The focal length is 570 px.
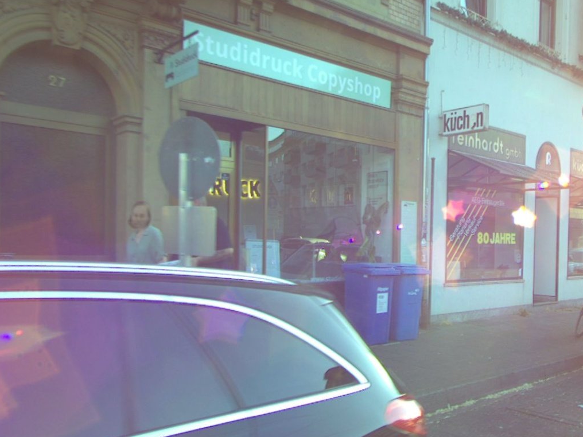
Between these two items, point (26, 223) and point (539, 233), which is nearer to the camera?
point (26, 223)

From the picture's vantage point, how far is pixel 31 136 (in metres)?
5.87

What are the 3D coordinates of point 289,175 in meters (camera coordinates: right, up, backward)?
(-0.04, 0.84, -11.74)

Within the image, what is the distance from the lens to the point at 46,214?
591cm

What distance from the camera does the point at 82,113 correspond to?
618cm

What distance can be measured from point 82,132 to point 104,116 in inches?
12.5

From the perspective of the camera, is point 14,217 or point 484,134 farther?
point 484,134

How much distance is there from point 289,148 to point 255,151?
32.6 inches

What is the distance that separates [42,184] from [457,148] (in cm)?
692

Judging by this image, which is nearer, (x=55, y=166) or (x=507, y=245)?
(x=55, y=166)

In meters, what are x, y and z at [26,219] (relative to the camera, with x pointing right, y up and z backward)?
(-2.70, -0.01, -5.83)

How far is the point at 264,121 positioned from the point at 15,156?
116 inches

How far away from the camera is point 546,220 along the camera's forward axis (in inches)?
508

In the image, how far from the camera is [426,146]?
9.34 m

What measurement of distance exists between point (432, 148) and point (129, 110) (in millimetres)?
5319

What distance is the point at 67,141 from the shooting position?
239 inches

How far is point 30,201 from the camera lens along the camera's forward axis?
5.86 m

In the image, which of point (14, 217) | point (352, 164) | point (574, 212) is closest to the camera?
point (14, 217)

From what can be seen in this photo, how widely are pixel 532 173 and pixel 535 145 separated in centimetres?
220

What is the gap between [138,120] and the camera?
621cm

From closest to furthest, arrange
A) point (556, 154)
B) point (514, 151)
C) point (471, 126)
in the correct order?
point (471, 126), point (514, 151), point (556, 154)

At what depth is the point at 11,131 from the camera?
5736mm

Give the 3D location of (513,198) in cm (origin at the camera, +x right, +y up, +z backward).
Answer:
(440, 37, -1130)
